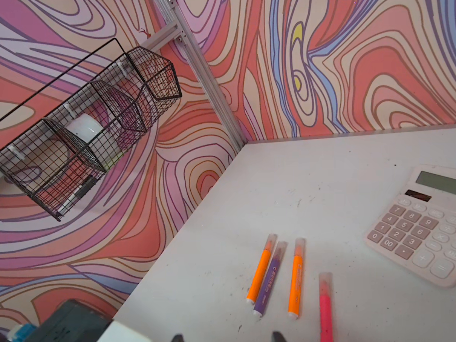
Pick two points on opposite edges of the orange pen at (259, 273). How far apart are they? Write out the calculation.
True size ≈ 13.7 cm
Endpoints: (249, 304), (273, 233)
Apparent size = √((273 - 249)² + (304 - 233)²) = 75 px
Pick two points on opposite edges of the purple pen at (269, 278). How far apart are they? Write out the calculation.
True size ≈ 13.3 cm
Endpoints: (257, 314), (282, 241)
Apparent size = √((282 - 257)² + (314 - 241)²) = 77 px
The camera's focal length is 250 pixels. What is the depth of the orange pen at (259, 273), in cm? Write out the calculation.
Distance = focal length × true size / apparent size = 250 × 13.7 / 75 = 45.7 cm
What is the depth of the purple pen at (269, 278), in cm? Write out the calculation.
Distance = focal length × true size / apparent size = 250 × 13.3 / 77 = 43.2 cm
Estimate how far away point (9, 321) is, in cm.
53.2
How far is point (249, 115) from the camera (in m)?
0.799
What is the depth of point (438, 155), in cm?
43.4
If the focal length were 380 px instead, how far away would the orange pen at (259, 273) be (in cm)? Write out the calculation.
Distance = focal length × true size / apparent size = 380 × 13.7 / 75 = 69.4 cm
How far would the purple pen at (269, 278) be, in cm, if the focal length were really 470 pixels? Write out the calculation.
Distance = focal length × true size / apparent size = 470 × 13.3 / 77 = 81.2 cm
